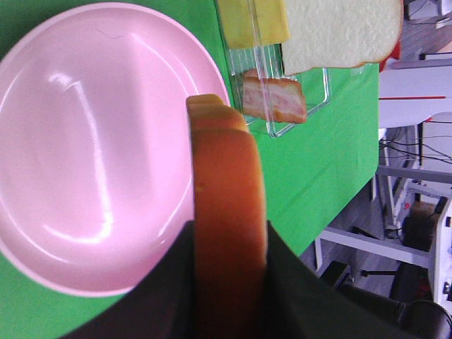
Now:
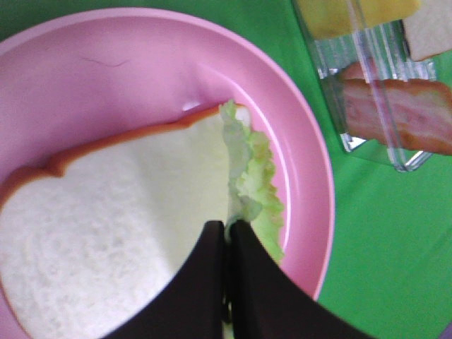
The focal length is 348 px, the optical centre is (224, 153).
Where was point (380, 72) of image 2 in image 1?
[267, 76]
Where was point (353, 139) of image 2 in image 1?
[247, 117]
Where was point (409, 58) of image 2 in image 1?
[283, 73]
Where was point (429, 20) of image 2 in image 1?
[296, 50]
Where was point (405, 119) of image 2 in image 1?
[277, 102]
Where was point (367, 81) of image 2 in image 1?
[259, 78]
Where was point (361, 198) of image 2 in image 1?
hidden
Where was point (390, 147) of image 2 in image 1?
[268, 121]
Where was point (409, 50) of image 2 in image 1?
[283, 68]
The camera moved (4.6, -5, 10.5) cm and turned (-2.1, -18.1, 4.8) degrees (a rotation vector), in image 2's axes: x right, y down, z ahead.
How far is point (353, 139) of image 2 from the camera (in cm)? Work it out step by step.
In image 1: (247, 117)
Lens distortion: small
Without the rotation = (247, 117) rotated by (2.1, 18.1, -4.8) degrees = (360, 94)
Parallax in y = 94 - 139 = -45 px
Pixels from centre = 94 - 153 = -59 px
Depth = (focal length · move down - pixels from centre · move ahead) / parallax = (348 · (-5) - (-59) · 10.5) / (-45) = (-1740 - (-619.5)) / (-45) = -1120.5 / (-45) = 24.9 cm
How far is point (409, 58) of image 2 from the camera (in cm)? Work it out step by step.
In image 1: (283, 73)
Lens distortion: small
Without the rotation = (283, 73) rotated by (2.1, 18.1, -4.8) degrees = (399, 39)
Parallax in y = 39 - 58 = -19 px
Pixels from centre = 39 - 153 = -114 px
Depth = (focal length · move down - pixels from centre · move ahead) / parallax = (348 · (-5) - (-114) · 10.5) / (-19) = (-1740 - (-1197)) / (-19) = -543 / (-19) = 28.6 cm
